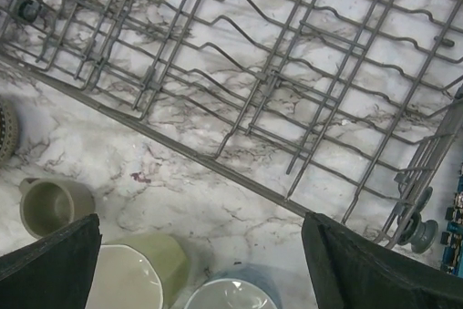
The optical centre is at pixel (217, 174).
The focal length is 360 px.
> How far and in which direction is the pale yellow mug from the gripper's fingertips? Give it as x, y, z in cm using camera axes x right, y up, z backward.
(-6.5, -8.4, -17.0)
